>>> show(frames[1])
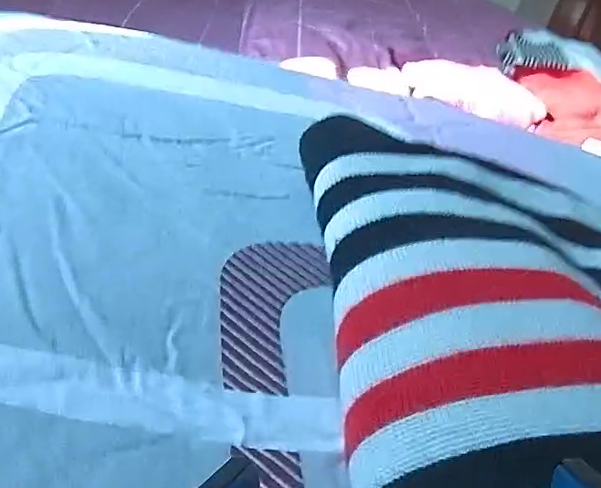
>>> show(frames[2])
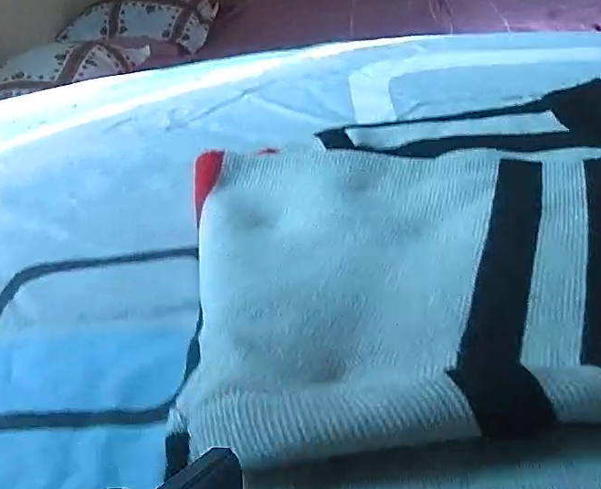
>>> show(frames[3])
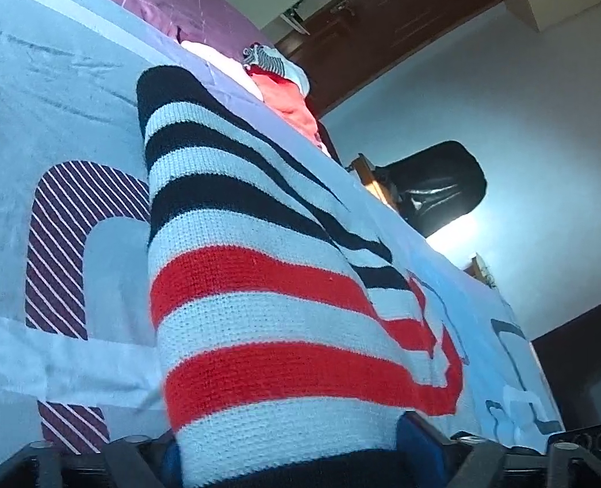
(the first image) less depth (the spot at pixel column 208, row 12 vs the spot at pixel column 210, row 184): spot at pixel column 210, row 184
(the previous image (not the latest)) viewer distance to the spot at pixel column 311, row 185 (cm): 24
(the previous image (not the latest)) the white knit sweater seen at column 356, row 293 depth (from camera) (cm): 20
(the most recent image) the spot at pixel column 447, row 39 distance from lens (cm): 319
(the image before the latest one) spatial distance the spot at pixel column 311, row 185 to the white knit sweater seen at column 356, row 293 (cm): 6
